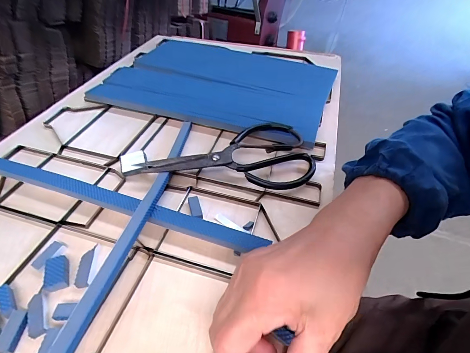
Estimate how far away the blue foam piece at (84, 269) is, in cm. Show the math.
Edge pixels: (94, 246), (83, 288)
Physical size ≈ 4.1 cm
Apparent size = √((94 - 83)² + (288 - 246)²) = 43 px
Focal length ≈ 280 px
Distance from the camera = focal length · physical size / apparent size = 280 · 4.1 / 43 = 26.7 cm
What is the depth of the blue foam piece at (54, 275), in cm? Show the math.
Edge pixels: (55, 256), (55, 290)
Physical size ≈ 3.1 cm
Apparent size = 290 - 256 = 34 px
Distance from the camera = focal length · physical size / apparent size = 280 · 3.1 / 34 = 25.5 cm
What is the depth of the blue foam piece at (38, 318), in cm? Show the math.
Edge pixels: (35, 294), (37, 337)
Physical size ≈ 3.5 cm
Apparent size = √((37 - 35)² + (337 - 294)²) = 43 px
Distance from the camera = focal length · physical size / apparent size = 280 · 3.5 / 43 = 22.8 cm
